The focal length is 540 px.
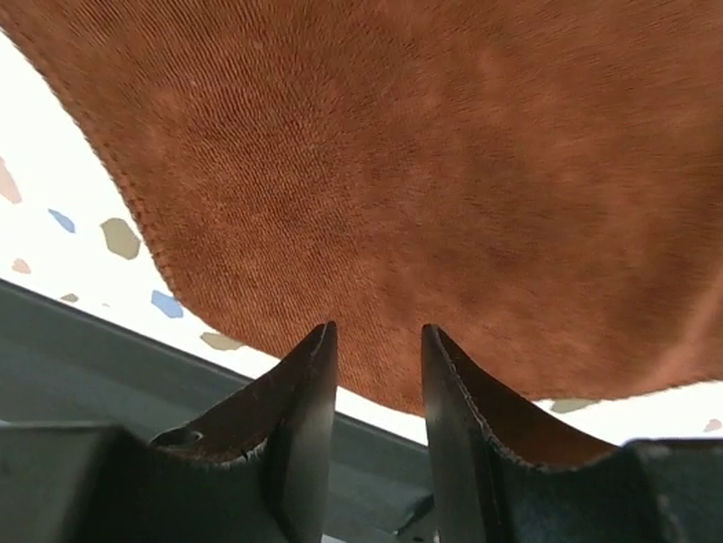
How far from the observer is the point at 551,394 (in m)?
0.202

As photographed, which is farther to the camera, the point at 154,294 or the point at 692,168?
the point at 154,294

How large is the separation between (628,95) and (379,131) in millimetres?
62

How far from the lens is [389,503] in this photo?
0.907ft

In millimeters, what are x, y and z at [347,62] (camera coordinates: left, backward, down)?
(3, -132, -51)

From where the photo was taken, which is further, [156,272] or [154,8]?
[156,272]

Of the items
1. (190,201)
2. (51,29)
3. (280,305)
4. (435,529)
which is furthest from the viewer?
(435,529)

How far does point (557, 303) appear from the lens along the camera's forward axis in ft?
0.566

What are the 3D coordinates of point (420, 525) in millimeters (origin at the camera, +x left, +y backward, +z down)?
(-30, -274, 130)

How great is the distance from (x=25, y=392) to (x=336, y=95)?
228 mm

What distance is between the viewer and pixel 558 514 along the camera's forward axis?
0.045 metres

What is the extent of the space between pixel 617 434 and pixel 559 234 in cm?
10.6

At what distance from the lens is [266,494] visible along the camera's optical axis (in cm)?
6.3

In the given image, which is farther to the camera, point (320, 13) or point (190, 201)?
point (190, 201)

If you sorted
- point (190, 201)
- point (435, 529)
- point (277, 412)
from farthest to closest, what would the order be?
point (435, 529), point (190, 201), point (277, 412)

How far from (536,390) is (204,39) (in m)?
0.161

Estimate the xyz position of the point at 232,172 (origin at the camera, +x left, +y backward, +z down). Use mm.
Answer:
(38, -161, -29)

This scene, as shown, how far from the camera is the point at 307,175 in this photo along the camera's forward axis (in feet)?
0.513

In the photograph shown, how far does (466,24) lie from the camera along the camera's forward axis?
12.1 centimetres

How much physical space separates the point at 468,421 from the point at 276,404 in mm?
31

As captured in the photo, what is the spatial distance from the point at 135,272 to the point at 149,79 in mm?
80

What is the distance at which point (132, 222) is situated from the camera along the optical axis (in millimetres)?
185

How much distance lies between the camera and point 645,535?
0.031 meters
